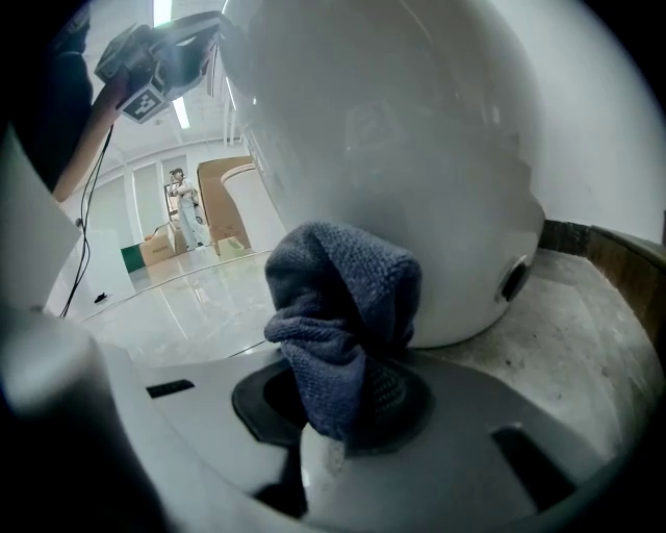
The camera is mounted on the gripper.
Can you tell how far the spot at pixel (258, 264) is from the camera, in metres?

Approx. 0.51 metres

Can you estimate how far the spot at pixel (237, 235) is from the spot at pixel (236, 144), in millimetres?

Approx. 3647 millimetres

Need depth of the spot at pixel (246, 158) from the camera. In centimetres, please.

Approx. 79 centimetres

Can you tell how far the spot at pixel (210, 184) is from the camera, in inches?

Approx. 28 inches

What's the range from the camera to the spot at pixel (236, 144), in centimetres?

Approx. 272 centimetres

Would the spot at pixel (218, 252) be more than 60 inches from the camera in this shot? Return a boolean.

False

